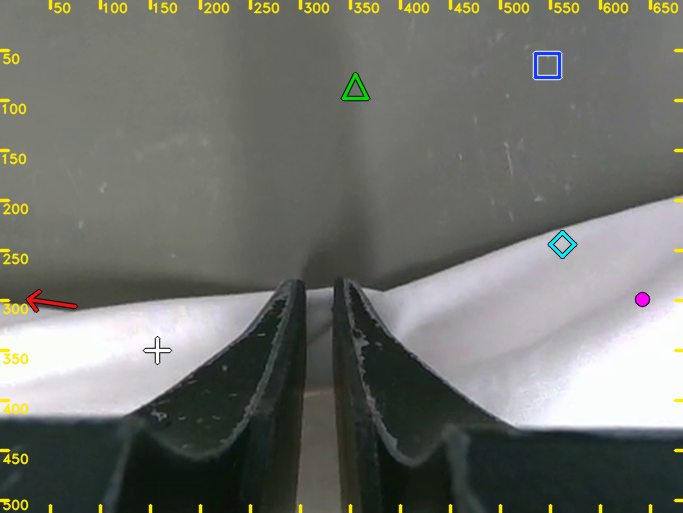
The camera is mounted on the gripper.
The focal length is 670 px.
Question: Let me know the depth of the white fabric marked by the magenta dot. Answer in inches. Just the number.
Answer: 5.8

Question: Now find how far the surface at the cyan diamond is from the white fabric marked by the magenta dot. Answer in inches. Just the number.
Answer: 0.8

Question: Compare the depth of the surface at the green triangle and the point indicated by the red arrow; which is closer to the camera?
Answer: surface at the green triangle

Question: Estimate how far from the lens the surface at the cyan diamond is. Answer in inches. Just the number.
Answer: 5.8

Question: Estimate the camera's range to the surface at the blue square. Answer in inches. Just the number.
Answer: 5.2

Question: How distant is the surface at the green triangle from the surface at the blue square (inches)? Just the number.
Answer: 1.5

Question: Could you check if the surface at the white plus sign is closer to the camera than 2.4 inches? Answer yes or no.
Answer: no

